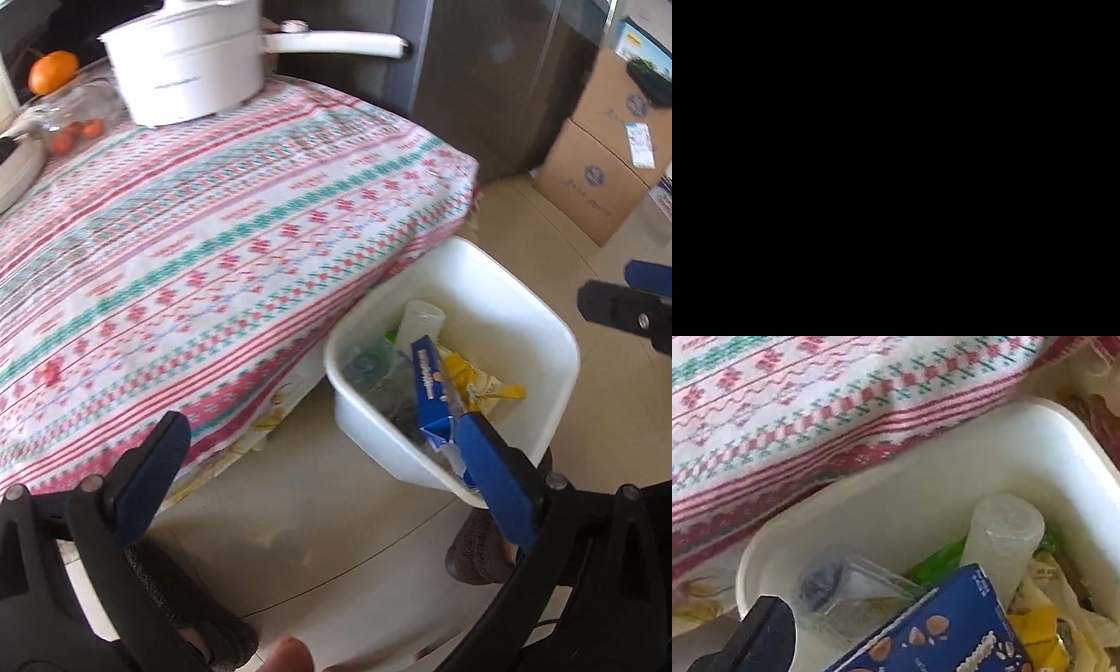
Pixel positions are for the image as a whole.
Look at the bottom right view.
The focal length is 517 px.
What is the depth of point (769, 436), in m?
0.250
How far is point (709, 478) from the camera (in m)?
0.248
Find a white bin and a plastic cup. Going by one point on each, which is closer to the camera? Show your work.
White bin: pixel (1099, 452), depth ≈ 27.4 cm
Plastic cup: pixel (1005, 534), depth ≈ 34.6 cm
Comparison: 27.4 < 34.6
Closer: white bin
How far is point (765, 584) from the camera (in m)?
0.288
